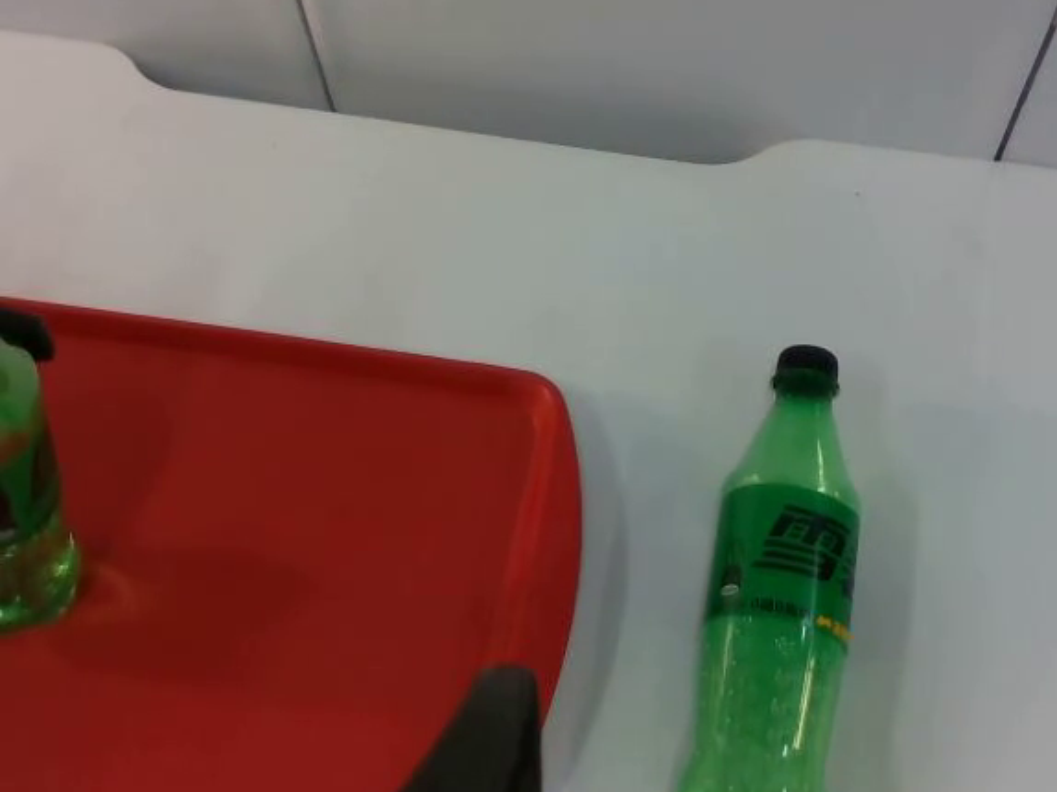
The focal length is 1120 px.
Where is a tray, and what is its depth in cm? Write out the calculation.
Location: (332, 516)
Endpoints: (83, 571), (579, 571)
Span in pixels = 579 − 83 = 496 px
Physical span ≈ 23.0 cm
Depth = focal length × physical span / span in pixels = 1120 × 23.0 / 496 = 51.9 cm
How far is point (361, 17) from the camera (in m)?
0.630
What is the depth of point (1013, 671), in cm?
49.3
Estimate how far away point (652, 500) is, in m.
0.538
